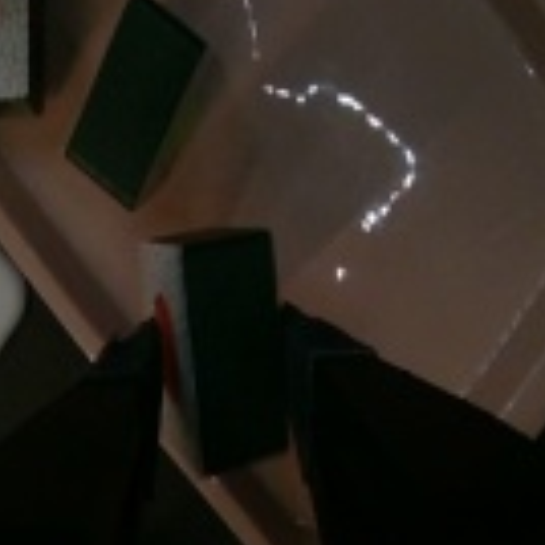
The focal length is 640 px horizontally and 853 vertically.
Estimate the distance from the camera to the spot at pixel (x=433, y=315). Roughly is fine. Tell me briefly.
Around 8 inches.
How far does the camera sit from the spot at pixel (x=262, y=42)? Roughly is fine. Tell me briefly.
About 7 inches.
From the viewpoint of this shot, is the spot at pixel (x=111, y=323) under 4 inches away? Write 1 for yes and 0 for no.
0
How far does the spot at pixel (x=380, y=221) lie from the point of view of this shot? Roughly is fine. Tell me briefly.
Approximately 8 inches.
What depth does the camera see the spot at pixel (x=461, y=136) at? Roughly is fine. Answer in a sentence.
The spot at pixel (x=461, y=136) sits about 8 inches away.
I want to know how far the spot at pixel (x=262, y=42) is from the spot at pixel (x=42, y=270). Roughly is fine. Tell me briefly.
Approximately 3 inches.
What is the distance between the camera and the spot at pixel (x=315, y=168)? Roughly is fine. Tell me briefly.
Somewhere near 8 inches.
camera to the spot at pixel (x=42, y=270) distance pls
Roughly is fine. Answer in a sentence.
It's 7 inches away.
